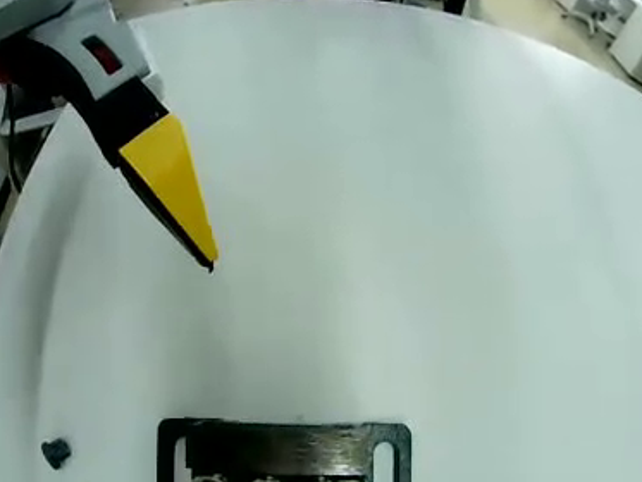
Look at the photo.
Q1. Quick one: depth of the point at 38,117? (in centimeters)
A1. 59.5 centimeters

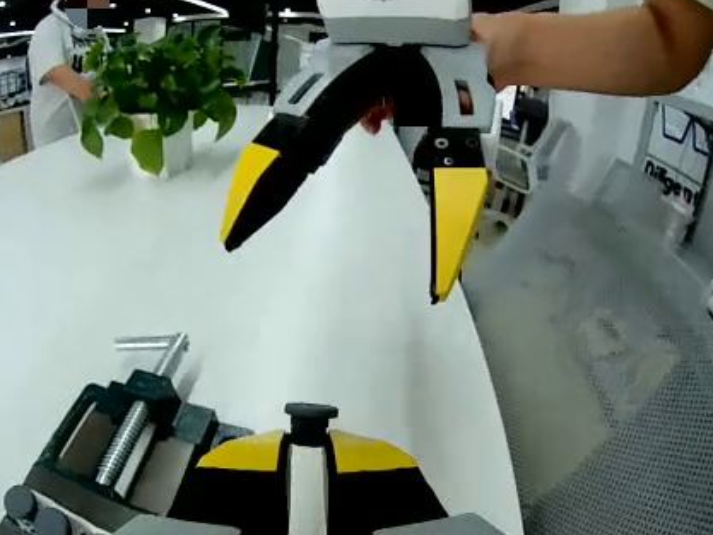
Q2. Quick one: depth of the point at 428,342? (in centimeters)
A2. 33.9 centimeters

